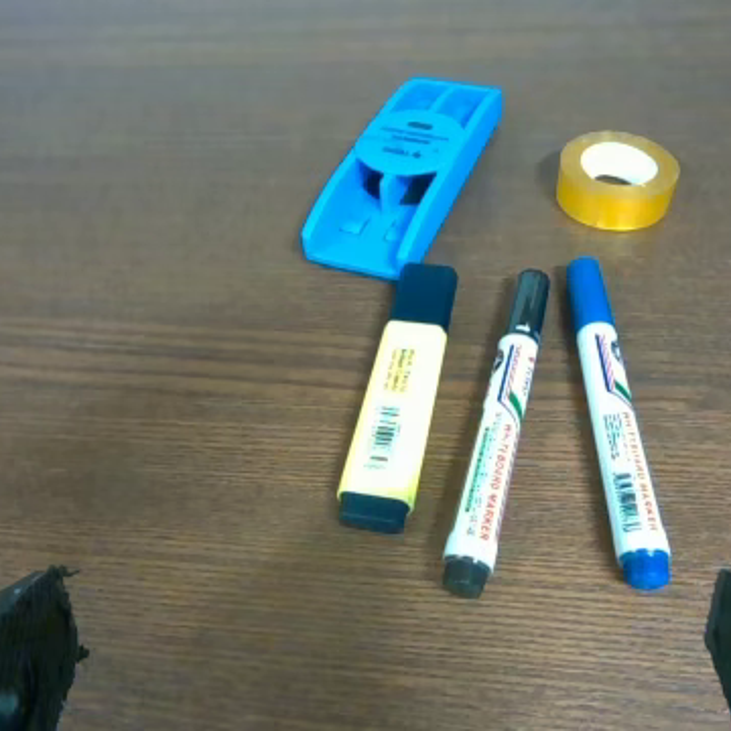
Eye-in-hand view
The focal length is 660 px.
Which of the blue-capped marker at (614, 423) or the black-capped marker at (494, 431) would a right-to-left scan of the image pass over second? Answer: The black-capped marker
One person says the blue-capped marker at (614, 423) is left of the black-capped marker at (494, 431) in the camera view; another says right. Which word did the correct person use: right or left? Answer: Right
